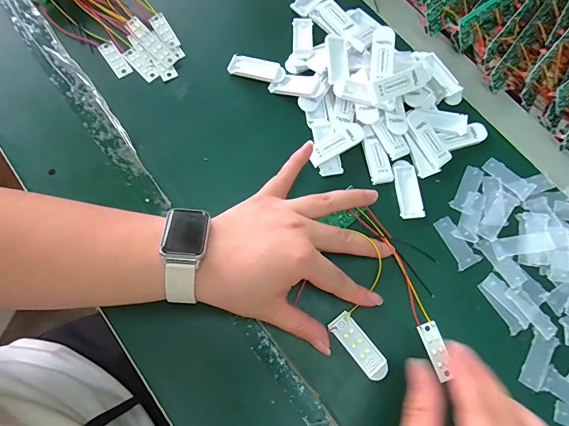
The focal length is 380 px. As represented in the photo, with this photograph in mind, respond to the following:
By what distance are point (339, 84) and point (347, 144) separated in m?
0.06

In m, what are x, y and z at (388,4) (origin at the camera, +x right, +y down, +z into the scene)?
(0.118, -0.237, 0.426)

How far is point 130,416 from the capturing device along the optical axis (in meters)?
0.36

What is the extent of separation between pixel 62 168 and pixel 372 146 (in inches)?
11.42

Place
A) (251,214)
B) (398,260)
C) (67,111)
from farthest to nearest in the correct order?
(67,111), (398,260), (251,214)

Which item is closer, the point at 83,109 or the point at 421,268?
the point at 421,268

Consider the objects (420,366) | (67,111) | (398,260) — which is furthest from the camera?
(67,111)

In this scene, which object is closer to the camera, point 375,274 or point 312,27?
point 375,274

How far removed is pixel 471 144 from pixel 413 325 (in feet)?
0.61

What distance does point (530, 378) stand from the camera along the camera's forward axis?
0.30 metres

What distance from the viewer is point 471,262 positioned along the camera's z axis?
333mm

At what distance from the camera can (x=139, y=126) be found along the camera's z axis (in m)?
0.36

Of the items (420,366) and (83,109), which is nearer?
(420,366)

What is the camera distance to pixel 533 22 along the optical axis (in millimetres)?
398

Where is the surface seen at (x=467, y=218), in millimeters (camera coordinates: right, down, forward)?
(168, 5, 345)

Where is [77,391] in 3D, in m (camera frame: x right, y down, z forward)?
(-0.195, 0.168, 0.354)

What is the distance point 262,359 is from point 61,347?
9.80 inches

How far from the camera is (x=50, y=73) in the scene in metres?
0.37

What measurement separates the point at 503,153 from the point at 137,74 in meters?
0.37

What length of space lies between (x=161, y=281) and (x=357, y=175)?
197 millimetres

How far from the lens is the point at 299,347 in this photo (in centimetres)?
30.8

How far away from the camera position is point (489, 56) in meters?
0.39

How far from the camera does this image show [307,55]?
15.04 inches
